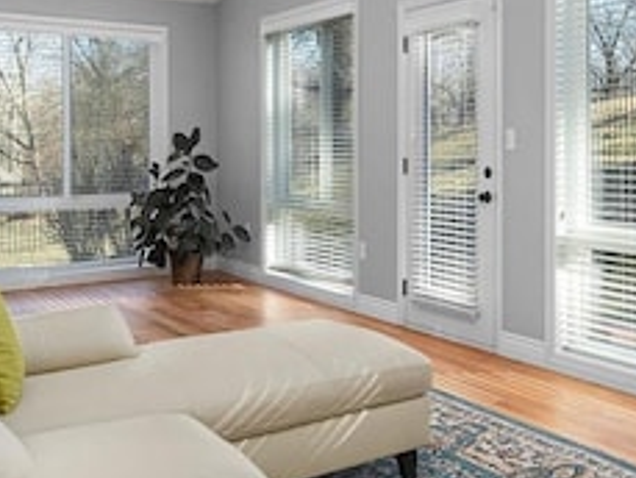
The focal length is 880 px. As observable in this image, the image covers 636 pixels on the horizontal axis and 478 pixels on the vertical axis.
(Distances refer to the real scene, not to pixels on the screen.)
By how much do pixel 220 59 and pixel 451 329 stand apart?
164 inches

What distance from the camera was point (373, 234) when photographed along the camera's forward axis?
6.01 meters

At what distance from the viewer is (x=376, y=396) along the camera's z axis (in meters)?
3.01

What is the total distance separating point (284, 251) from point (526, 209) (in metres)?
3.18

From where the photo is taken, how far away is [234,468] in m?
2.28

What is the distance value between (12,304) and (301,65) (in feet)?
9.00

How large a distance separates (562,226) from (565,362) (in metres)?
0.69

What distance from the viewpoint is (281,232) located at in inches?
294

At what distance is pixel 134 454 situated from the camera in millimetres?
2386

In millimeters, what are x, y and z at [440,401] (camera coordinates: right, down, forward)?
(563, 721, 3988)

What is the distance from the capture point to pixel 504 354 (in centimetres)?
480

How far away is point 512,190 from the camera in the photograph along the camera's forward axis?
4.66m

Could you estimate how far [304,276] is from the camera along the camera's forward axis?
23.3ft

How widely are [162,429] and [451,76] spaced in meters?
3.20

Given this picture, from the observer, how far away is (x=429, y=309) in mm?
5456

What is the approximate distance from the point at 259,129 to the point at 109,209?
1560 mm

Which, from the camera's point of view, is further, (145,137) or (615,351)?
(145,137)

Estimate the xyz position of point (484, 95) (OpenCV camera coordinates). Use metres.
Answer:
(0.94, -0.81, 4.83)

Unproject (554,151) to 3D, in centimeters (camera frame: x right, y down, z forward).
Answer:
(120, -44, 432)
